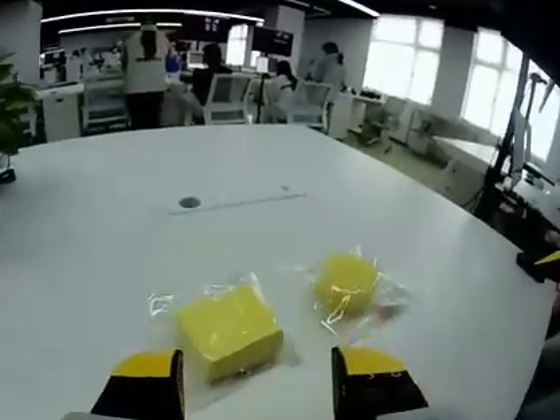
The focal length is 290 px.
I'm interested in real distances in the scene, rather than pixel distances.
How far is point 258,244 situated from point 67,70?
17.851ft

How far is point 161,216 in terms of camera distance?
46.1 centimetres

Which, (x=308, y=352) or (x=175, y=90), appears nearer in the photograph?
(x=308, y=352)

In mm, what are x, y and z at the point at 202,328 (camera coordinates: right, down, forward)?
(-71, 109, 240)

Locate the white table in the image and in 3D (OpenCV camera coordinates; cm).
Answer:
[26,299], at (-32.0, 11.3, 23.9)

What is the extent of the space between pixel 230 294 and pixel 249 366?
7.9 cm

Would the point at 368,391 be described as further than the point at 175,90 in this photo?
No

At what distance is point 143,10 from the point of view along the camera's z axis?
4476mm

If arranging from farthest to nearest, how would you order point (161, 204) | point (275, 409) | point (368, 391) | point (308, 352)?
1. point (161, 204)
2. point (308, 352)
3. point (275, 409)
4. point (368, 391)

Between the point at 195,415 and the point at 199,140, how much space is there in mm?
822

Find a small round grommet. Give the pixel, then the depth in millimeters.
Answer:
(190, 203), 514 millimeters

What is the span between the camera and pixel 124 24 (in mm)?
4568

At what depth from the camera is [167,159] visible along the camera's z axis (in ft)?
2.295

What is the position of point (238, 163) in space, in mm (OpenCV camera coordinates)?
(-108, -124, 735)

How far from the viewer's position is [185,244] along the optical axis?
40.6cm

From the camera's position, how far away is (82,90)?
7.086ft

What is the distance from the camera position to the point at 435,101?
13.988 feet

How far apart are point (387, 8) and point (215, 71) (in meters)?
4.339

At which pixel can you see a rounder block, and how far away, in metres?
[345,283], 0.327 metres

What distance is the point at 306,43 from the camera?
6351mm

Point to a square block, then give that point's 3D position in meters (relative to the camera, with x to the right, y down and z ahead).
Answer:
(227, 329), at (-0.047, 0.110, 0.243)
